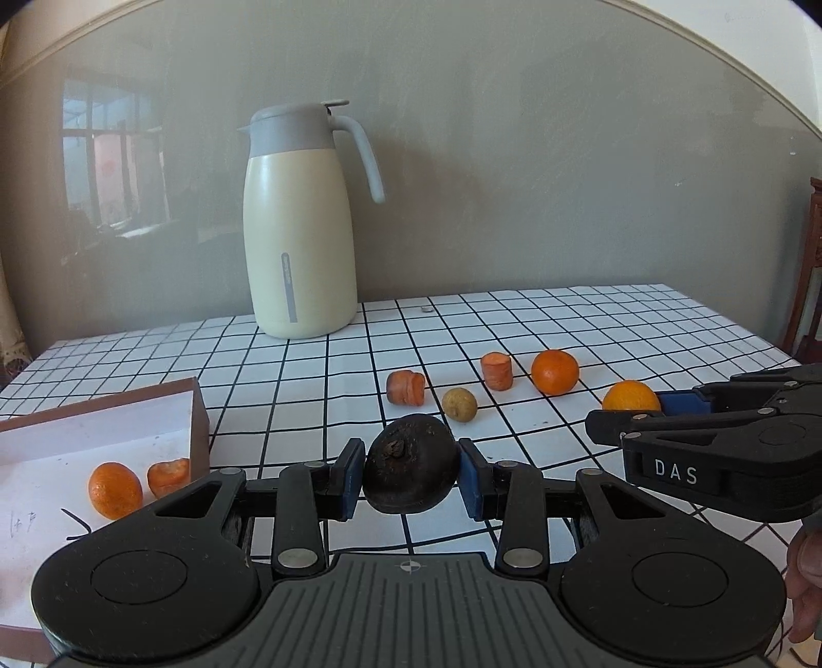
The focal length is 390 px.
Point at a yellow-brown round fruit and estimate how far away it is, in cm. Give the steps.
Pixel: (458, 402)
Edges: (443, 396), (476, 412)
Apparent size = sqrt((476 - 443)^2 + (412 - 396)^2) = 37 px
Actual size: about 2.8 cm
Distance from the camera = focal length * actual size / apparent size = 390 * 2.8 / 37 = 29.5 cm
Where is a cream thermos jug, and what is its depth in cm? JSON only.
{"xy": [298, 235], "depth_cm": 38.7}
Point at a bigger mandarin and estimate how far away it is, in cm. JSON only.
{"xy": [555, 369], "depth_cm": 31.2}
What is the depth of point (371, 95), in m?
0.443
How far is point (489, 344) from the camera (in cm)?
42.2
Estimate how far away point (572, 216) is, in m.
0.564
